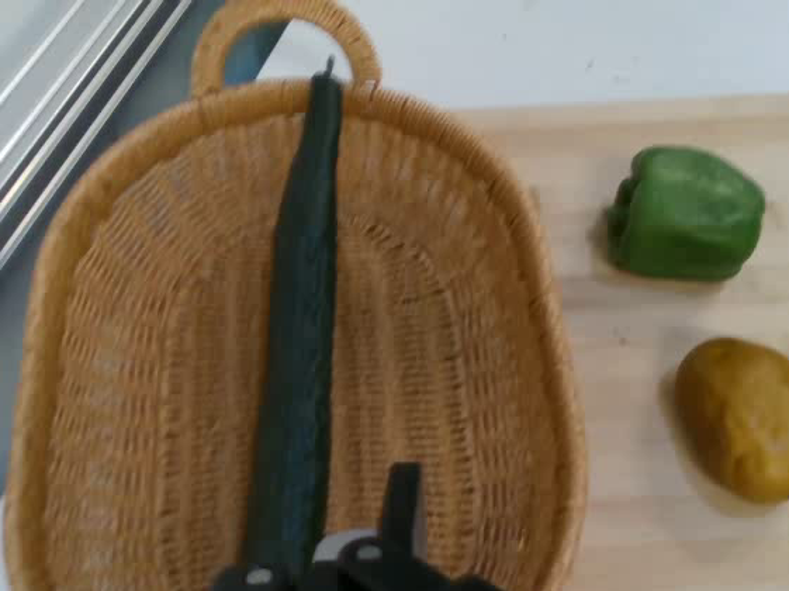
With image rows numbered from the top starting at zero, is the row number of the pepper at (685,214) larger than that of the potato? No.
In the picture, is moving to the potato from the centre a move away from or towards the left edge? Away from.
